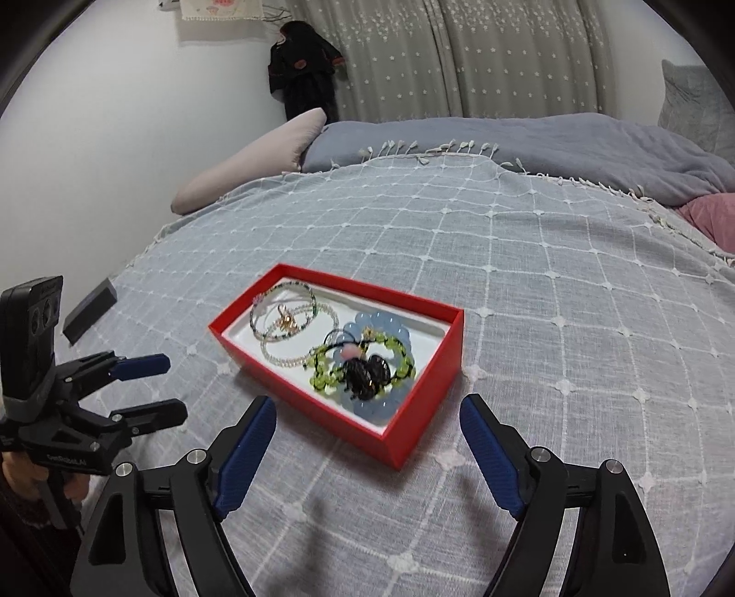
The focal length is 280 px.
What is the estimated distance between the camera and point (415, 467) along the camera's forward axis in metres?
0.155

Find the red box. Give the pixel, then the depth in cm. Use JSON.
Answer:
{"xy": [414, 427], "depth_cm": 15.0}

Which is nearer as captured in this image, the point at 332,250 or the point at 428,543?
the point at 428,543

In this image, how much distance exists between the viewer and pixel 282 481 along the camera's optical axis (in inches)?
6.38

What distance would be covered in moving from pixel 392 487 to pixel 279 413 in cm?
10.3

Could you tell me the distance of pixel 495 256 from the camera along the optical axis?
0.970ft

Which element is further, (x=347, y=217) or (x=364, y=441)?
(x=347, y=217)

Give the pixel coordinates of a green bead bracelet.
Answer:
[322,374]

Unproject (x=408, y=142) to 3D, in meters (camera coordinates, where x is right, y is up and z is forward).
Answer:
(0.104, 0.473, 0.625)

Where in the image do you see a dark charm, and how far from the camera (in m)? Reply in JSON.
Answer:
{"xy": [368, 372], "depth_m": 0.140}

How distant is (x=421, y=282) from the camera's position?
28.5 centimetres

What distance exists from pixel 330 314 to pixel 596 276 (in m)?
0.285

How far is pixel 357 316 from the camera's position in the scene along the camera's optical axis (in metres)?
0.202

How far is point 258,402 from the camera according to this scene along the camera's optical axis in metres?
0.106

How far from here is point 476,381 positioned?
0.627 ft

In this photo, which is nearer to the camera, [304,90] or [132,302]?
[132,302]

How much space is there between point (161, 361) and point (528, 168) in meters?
0.737

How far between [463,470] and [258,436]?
119mm

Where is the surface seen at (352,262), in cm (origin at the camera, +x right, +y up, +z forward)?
(-1.9, 7.4, 33.6)

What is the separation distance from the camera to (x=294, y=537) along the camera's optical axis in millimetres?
132
